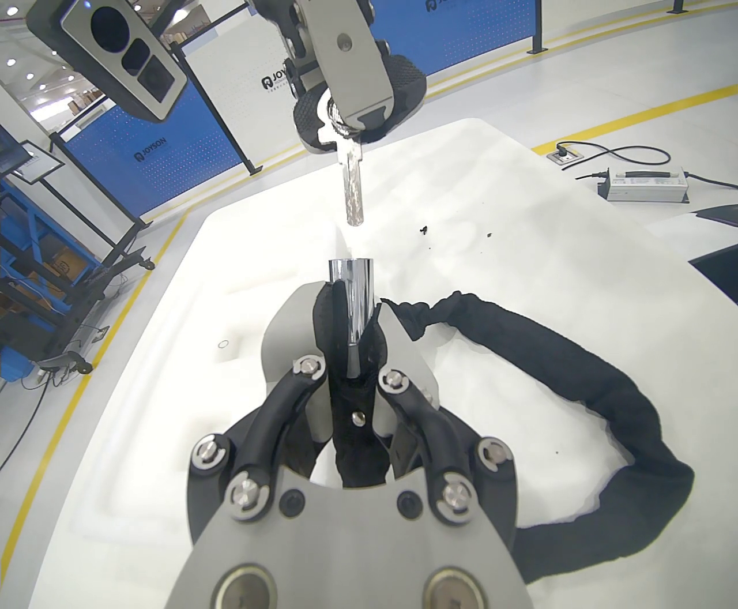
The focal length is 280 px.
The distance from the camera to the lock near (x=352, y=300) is 0.4 feet.
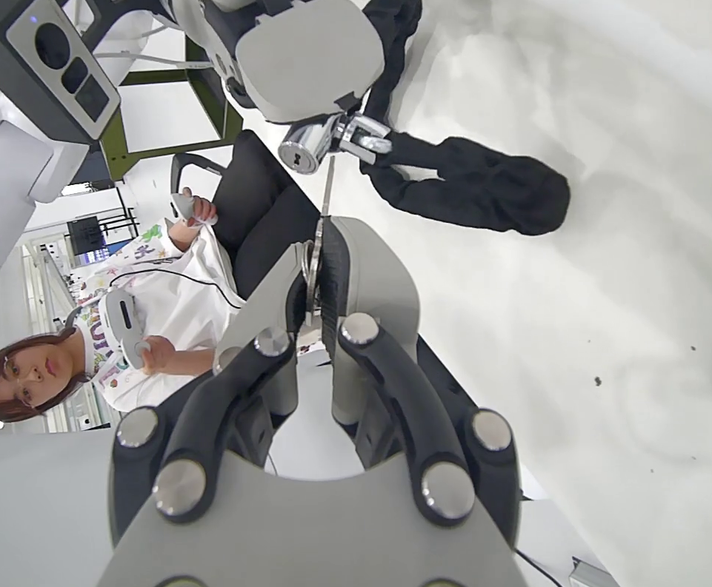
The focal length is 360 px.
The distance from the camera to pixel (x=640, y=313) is 0.7 feet.
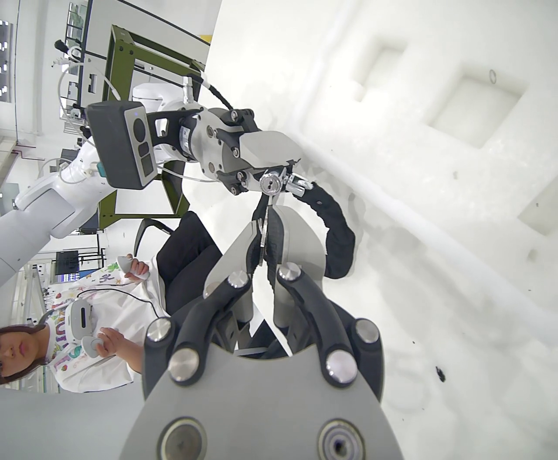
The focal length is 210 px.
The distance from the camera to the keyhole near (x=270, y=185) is 0.6 feet.
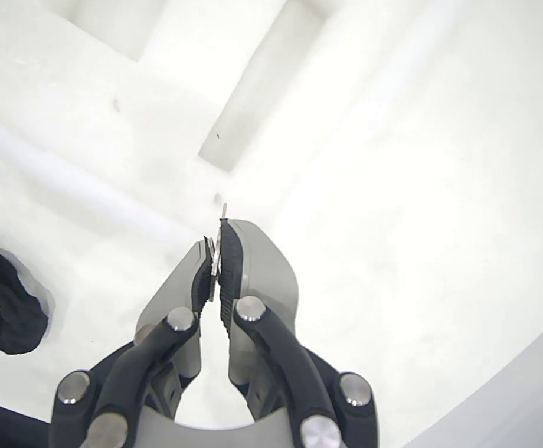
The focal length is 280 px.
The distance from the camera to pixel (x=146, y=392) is 0.2 feet.
